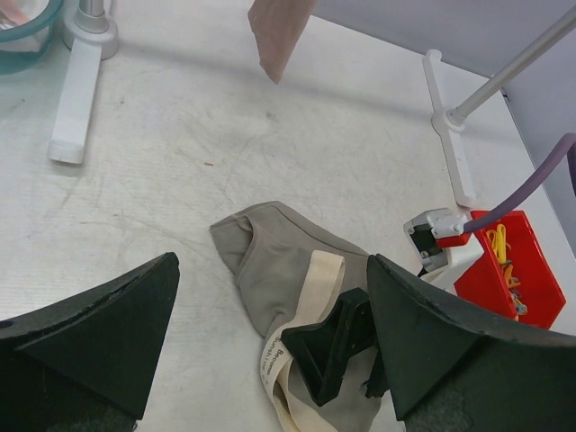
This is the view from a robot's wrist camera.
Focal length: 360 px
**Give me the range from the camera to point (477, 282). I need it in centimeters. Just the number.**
47.6

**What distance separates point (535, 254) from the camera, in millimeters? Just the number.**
506

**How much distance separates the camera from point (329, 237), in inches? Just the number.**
17.5

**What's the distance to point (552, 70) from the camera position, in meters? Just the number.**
0.811

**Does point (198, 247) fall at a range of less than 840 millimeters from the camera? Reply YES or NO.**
YES.

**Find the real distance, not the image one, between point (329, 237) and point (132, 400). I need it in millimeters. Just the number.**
354

